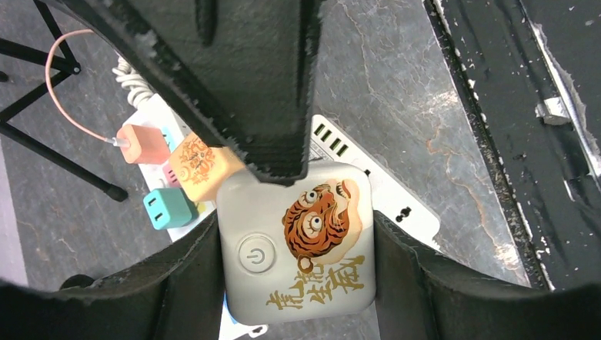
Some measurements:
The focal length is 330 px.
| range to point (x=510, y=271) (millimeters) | 286 |
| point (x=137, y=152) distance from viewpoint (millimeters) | 364 |
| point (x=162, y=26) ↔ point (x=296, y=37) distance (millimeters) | 26 |
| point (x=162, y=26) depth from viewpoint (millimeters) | 64 |
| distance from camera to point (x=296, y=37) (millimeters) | 72 |
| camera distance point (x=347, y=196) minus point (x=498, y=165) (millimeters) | -173 |
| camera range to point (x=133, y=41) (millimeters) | 62 |
